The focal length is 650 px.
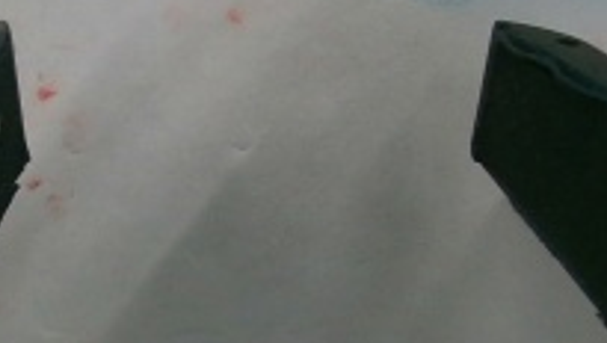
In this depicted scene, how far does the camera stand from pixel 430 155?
4.86 inches

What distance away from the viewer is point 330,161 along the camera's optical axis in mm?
125

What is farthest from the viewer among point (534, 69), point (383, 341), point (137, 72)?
point (137, 72)

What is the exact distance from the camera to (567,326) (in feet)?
0.371

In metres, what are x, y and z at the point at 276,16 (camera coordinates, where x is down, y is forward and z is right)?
(-0.033, 0.136, -0.006)

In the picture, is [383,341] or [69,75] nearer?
[383,341]

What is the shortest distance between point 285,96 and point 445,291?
0.154ft

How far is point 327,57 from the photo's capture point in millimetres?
132

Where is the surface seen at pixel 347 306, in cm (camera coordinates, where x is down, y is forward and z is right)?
(2.3, 11.7, 0.7)

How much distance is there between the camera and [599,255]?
0.083m

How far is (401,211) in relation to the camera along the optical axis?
121mm

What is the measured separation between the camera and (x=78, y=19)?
0.142m

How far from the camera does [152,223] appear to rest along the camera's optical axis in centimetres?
12.6

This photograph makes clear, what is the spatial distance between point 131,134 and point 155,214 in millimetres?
18

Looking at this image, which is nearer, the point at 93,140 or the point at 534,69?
the point at 534,69

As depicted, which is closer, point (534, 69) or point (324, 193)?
point (534, 69)

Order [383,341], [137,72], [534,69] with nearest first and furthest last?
[534,69], [383,341], [137,72]

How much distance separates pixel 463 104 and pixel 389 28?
0.022 m

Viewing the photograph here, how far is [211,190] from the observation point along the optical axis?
0.126 m

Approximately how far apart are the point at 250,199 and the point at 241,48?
33 mm

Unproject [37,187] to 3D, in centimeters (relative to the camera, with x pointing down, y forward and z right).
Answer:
(0.4, 13.1, -5.6)

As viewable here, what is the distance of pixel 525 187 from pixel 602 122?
18 millimetres

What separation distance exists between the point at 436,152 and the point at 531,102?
3.5cm
